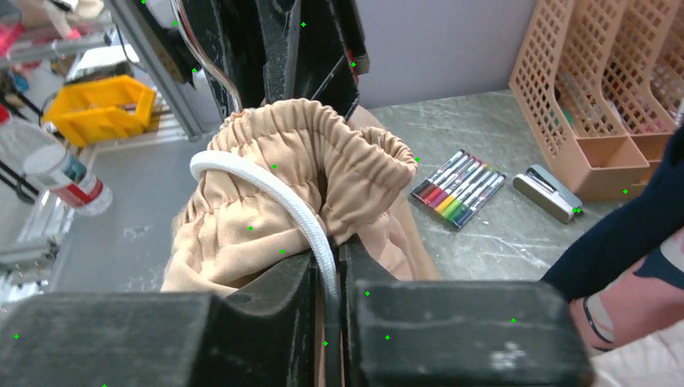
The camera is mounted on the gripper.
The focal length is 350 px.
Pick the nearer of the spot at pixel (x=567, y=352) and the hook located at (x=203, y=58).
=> the spot at pixel (x=567, y=352)
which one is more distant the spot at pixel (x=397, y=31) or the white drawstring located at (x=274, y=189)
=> the spot at pixel (x=397, y=31)
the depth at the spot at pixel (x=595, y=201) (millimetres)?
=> 566 mm
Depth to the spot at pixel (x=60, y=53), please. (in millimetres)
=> 949 mm
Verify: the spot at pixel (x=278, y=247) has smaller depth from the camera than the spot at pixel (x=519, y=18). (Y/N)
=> Y
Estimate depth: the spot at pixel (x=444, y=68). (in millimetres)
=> 712 mm
